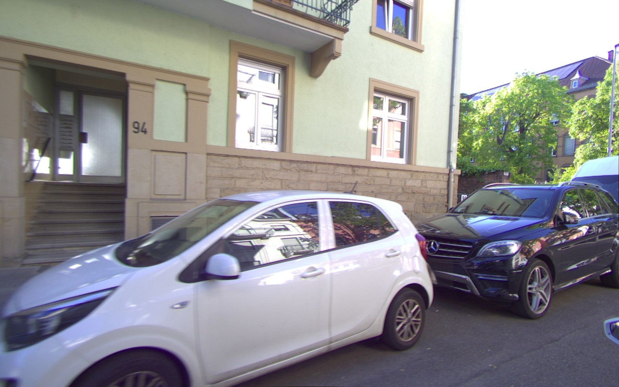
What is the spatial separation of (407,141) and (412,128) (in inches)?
14.7

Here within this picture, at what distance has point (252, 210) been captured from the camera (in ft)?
7.68

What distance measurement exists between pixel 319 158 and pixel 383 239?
462cm

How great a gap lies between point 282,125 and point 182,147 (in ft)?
7.17

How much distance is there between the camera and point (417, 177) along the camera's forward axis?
9.25 metres

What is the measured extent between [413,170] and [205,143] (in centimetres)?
584

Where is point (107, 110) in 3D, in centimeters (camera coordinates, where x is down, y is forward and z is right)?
(-203, 789, -509)

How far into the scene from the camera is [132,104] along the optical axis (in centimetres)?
543

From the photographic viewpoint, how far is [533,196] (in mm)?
6966

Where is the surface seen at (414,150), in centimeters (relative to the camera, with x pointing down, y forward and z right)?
(-126, 914, 294)

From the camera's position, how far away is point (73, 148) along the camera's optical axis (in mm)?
7562

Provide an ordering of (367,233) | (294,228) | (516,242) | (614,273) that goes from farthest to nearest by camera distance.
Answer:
1. (614,273)
2. (516,242)
3. (367,233)
4. (294,228)

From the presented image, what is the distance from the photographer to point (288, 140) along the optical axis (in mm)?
7083

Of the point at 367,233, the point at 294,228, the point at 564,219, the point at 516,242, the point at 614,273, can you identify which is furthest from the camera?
the point at 614,273

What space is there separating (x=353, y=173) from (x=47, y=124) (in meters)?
7.22

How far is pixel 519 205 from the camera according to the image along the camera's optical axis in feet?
22.2

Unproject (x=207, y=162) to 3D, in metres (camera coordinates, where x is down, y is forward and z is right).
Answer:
(-0.63, 6.18, -2.03)

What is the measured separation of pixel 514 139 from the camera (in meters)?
38.6

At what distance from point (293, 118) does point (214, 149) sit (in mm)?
1915

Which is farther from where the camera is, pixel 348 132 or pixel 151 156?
pixel 348 132

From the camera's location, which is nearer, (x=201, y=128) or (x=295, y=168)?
(x=201, y=128)

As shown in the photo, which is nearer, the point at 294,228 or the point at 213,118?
the point at 294,228

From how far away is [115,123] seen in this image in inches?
314
